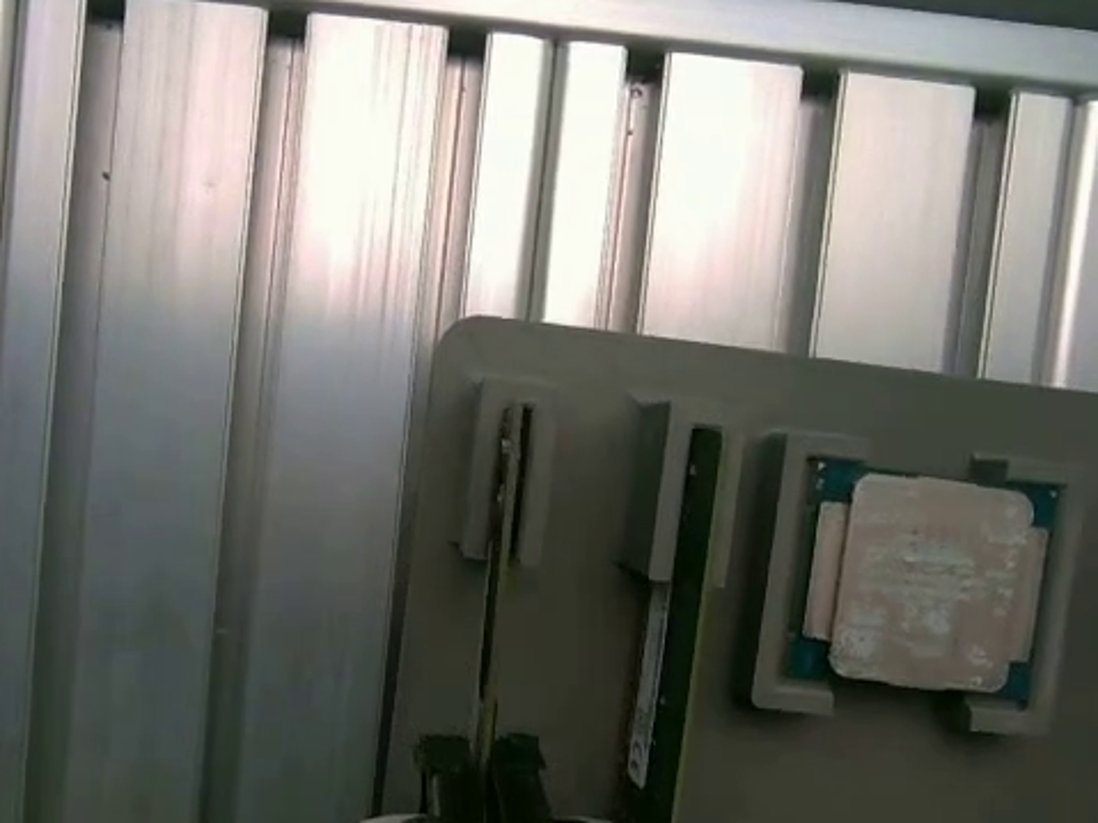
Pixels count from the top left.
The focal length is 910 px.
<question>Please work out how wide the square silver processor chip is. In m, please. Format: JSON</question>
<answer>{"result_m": 0.048}</answer>
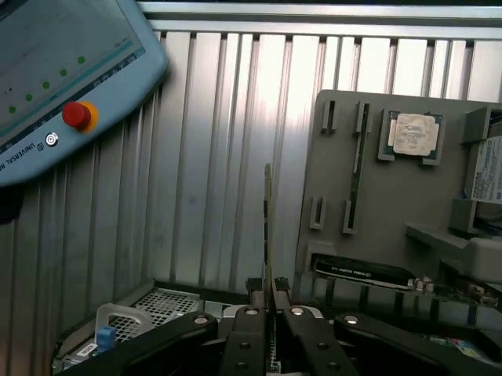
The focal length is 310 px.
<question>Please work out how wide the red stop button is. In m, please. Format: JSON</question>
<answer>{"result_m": 0.032}</answer>
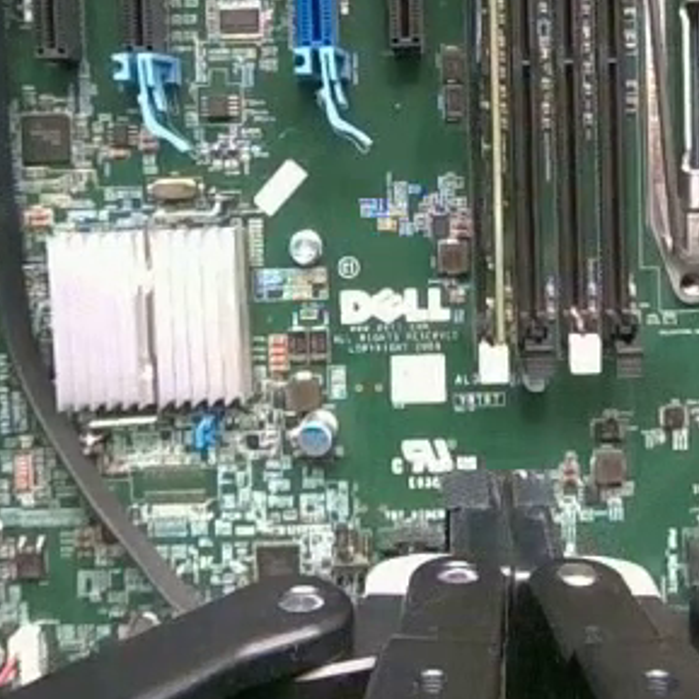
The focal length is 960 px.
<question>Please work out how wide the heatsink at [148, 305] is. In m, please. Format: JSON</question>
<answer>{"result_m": 0.046}</answer>
